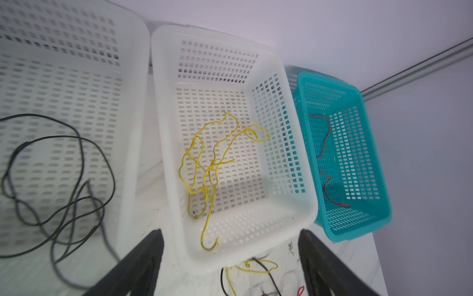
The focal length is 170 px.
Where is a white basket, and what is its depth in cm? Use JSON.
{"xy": [219, 73], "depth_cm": 37.1}
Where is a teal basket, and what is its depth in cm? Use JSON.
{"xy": [324, 97], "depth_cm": 48.5}
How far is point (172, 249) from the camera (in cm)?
29.2
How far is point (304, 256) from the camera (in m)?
0.089
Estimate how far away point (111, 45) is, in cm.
27.2
